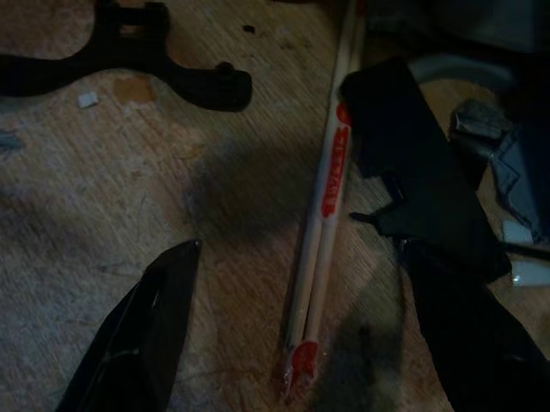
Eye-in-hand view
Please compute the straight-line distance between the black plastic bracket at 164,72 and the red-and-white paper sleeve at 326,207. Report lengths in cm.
7.5 centimeters.

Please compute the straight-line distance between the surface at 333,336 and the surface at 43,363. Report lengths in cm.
8.4 centimeters.

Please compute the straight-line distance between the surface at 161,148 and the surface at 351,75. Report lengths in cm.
7.1 centimeters.

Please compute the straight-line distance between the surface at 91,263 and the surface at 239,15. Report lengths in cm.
10.6 centimeters.

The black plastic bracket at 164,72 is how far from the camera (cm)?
12.4 centimeters.

